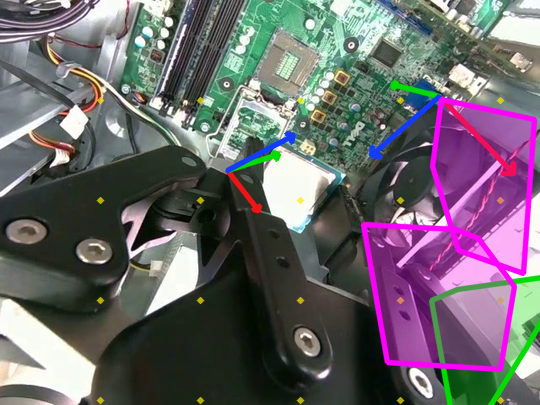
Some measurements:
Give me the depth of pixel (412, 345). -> 3.0 in
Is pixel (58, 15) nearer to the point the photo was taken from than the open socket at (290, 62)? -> Yes
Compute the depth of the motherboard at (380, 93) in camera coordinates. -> 11.3 in
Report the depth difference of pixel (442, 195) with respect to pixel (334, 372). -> 5.0 in
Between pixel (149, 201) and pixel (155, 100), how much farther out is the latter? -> 7.0 in
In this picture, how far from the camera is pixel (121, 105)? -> 11.0 in
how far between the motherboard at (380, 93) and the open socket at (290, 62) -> 3.3 in
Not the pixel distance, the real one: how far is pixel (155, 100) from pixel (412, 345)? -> 10.0 in
